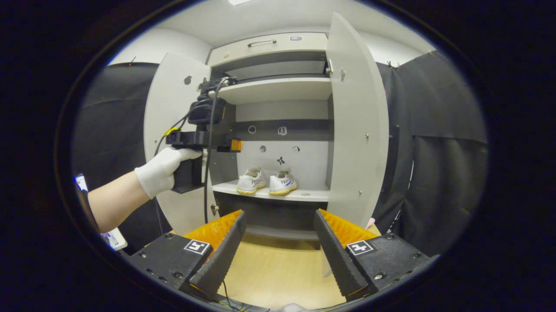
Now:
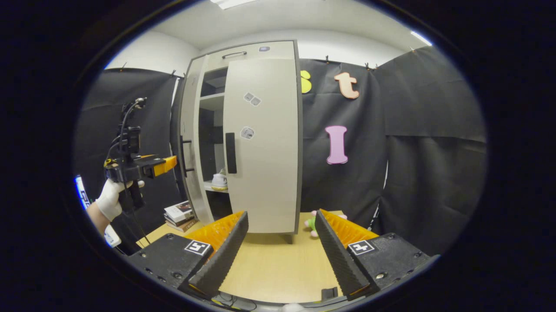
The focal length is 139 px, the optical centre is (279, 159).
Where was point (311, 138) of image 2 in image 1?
hidden
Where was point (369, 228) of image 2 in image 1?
[388, 230]
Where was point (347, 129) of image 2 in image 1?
hidden
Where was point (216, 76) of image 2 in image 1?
[239, 66]
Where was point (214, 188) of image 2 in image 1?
[240, 192]
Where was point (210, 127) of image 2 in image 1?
[232, 122]
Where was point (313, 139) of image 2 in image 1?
hidden
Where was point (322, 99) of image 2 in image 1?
hidden
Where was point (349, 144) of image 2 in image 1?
hidden
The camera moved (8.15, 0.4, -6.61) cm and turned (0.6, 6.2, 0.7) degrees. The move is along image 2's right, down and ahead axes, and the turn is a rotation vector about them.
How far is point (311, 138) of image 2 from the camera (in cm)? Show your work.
In image 1: hidden, so can't triangulate
Estimated depth ≈ 97.0 cm
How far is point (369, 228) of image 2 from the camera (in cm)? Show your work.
In image 1: (388, 230)
Lens distortion: too large to triangulate
Estimated depth ≈ 103.3 cm
